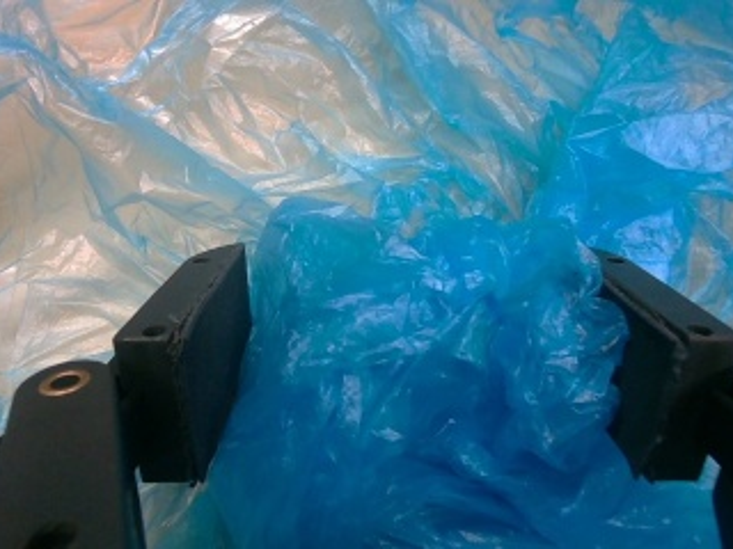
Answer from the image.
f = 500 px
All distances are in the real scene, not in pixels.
Measure pixel (292, 129) to pixel (367, 490), straight line. Answer in a sentence.
=> From pixel (292, 129) to pixel (367, 490) it is 115 millimetres.
From where this photo was taken, how far away is the blue plastic bag at (429, 376)? Answer in a sentence.
=> From the lens, the blue plastic bag at (429, 376) is about 84 millimetres away.
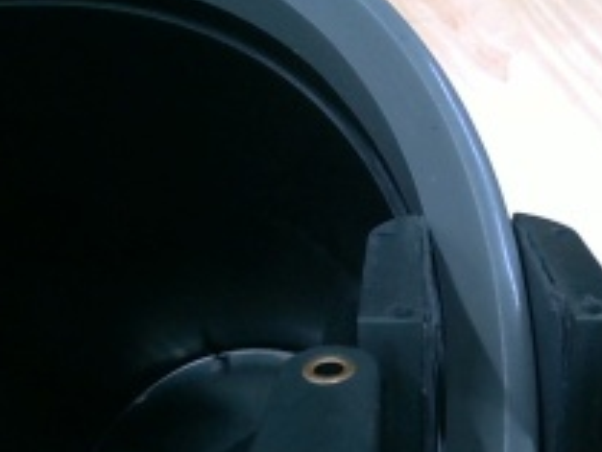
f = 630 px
Measure pixel (450, 349) to pixel (468, 329), straight line. Answer in a sentence.
=> From pixel (450, 349) to pixel (468, 329) it is 4 millimetres.
From where this photo was taken, how far away is pixel (128, 272)? Answer in a sentence.
=> From the lens, pixel (128, 272) is about 229 millimetres away.
